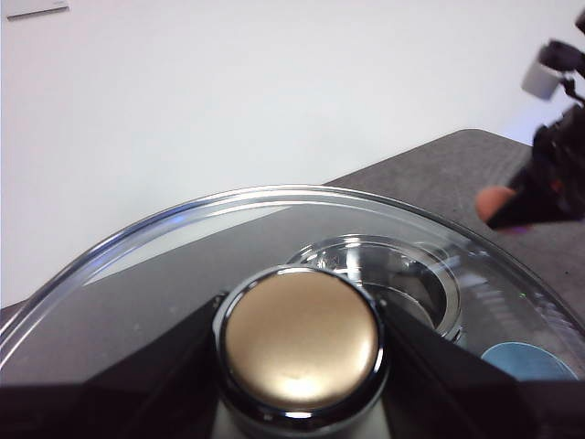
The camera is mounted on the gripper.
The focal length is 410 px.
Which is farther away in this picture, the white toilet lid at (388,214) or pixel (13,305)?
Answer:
Not in view.
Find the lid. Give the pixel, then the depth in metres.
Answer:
(284,273), 0.112 m
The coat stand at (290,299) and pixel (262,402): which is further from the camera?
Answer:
No coat stand in view.
